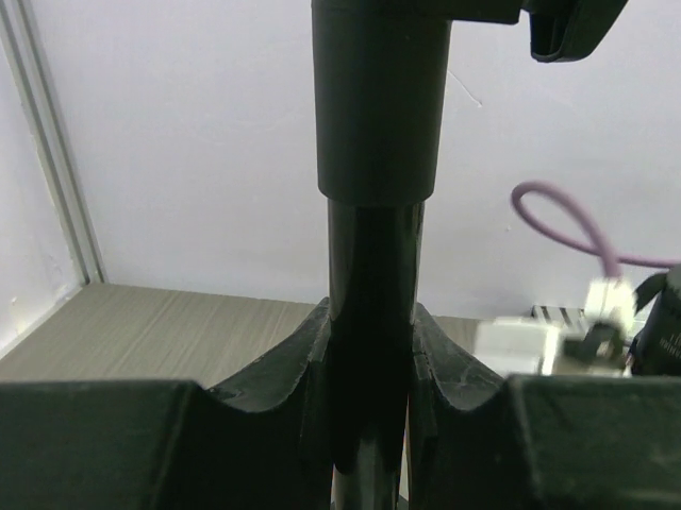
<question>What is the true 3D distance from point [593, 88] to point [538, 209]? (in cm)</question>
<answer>~16.7 centimetres</answer>
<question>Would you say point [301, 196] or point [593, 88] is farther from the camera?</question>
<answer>point [301, 196]</answer>
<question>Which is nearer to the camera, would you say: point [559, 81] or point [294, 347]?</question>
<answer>point [294, 347]</answer>
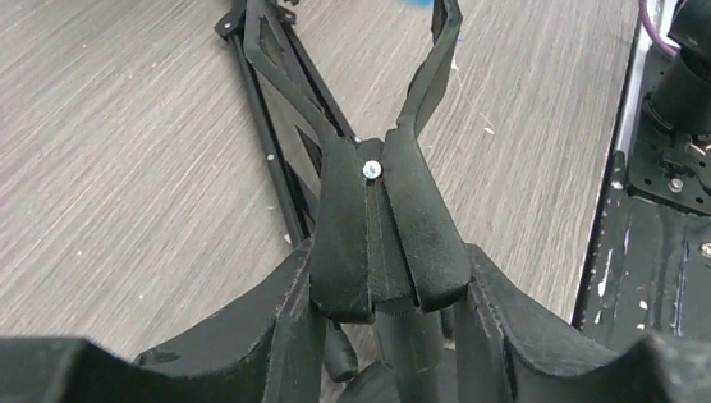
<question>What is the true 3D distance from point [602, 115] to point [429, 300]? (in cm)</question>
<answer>~41.2 centimetres</answer>
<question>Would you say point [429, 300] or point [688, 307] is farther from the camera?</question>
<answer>point [688, 307]</answer>
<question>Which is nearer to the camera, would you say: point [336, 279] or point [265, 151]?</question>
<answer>point [336, 279]</answer>
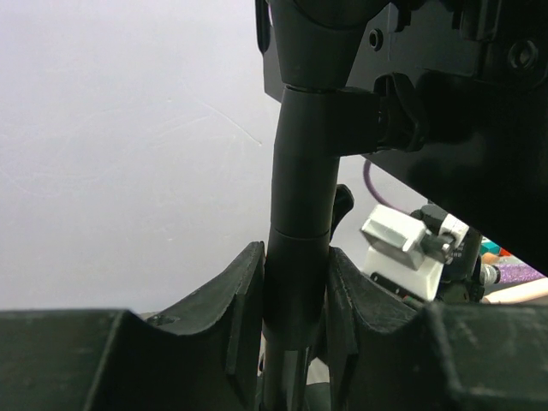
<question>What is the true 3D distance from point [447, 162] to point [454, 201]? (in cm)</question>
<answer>~1.3 centimetres</answer>
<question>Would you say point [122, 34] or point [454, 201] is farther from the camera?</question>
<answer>point [122, 34]</answer>
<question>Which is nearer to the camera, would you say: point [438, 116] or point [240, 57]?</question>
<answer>point [438, 116]</answer>
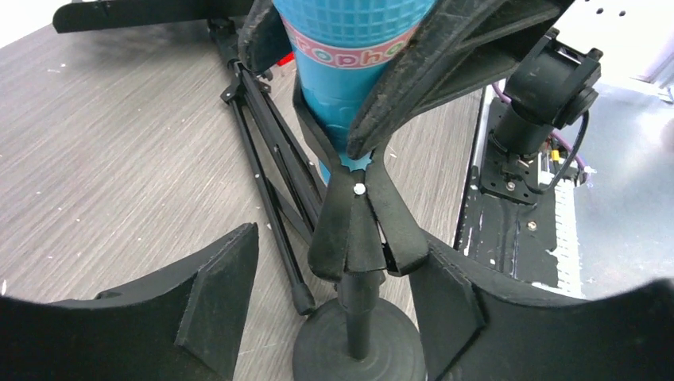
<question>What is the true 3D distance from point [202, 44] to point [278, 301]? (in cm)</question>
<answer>~45.6 centimetres</answer>
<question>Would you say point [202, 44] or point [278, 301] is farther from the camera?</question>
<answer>point [202, 44]</answer>
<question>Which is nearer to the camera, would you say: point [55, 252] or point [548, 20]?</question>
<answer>point [548, 20]</answer>
